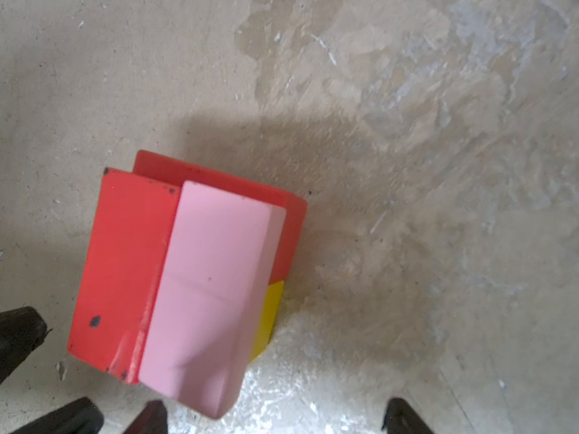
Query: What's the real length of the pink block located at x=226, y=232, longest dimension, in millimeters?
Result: Maybe 59 mm.
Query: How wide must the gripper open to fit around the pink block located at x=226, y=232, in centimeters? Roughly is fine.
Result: Probably around 3 cm.
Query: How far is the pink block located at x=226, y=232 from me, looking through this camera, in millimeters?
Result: The pink block located at x=226, y=232 sits about 98 mm away.
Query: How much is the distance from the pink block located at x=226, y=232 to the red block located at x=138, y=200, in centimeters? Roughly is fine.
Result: Roughly 3 cm.
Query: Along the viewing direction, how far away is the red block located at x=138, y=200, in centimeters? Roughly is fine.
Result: Roughly 11 cm from the viewpoint.
